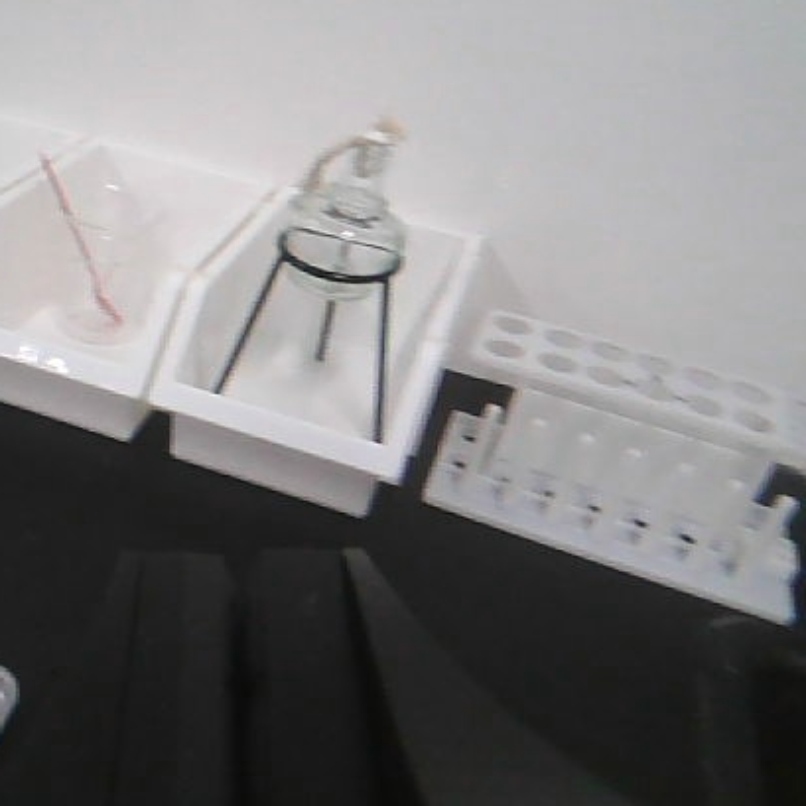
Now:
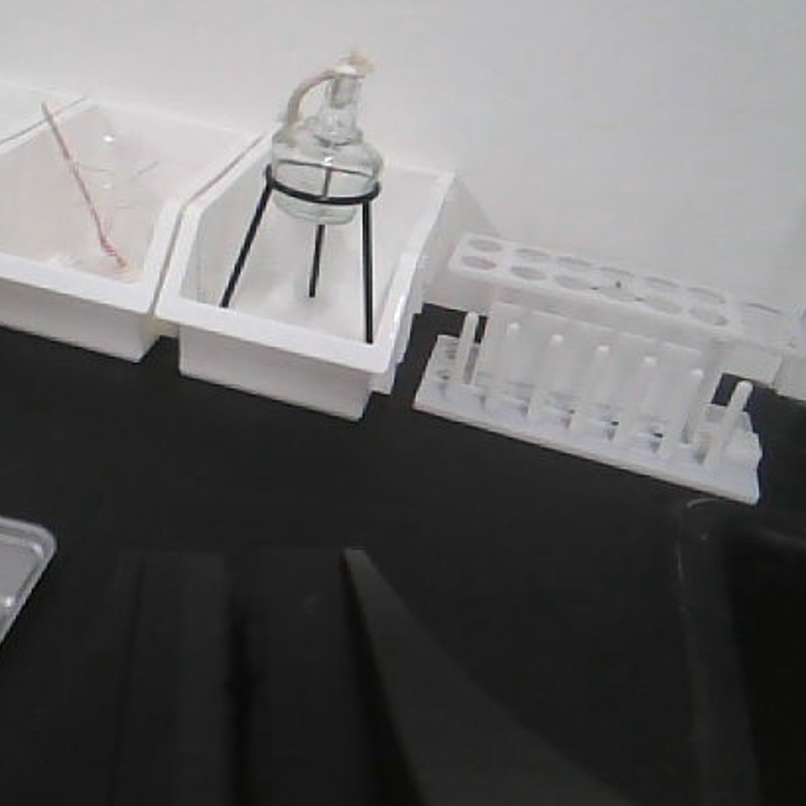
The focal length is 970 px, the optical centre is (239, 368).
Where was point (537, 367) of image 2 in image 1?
[561, 464]
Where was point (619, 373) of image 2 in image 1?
[653, 477]
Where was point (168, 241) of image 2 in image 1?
[163, 318]
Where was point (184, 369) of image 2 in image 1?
[175, 453]
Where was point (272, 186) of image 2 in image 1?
[285, 258]
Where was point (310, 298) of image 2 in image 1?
[317, 363]
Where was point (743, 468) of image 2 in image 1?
[778, 582]
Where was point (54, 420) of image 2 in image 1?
[31, 517]
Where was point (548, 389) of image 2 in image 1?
[572, 482]
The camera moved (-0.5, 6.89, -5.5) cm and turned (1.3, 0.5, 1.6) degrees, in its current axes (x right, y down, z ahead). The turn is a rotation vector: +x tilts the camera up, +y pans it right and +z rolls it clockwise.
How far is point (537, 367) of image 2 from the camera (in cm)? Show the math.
In image 1: (561, 464)
Lens distortion: small
Without the rotation = (561, 464) rotated by (-1.3, -0.5, -1.6) degrees = (555, 477)
Parallax in y = 477 - 367 = 110 px
Pixels from centre = 477 - 368 = 109 px
Depth = (focal length × move down - pixels from centre × move ahead) / parallax = (970 × 6.89 - 109 × (-5.5)) / 110 = (6683.3 - (-599.5)) / 110 = 7282.8 / 110 = 66.2 cm
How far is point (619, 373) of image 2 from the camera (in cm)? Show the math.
In image 1: (653, 477)
Lens distortion: small
Without the rotation = (653, 477) rotated by (-1.3, -0.5, -1.6) degrees = (647, 487)
Parallax in y = 487 - 373 = 114 px
Pixels from centre = 487 - 368 = 119 px
Depth = (focal length × move down - pixels from centre × move ahead) / parallax = (970 × 6.89 - 119 × (-5.5)) / 114 = (6683.3 - (-654.5)) / 114 = 7337.8 / 114 = 64.4 cm
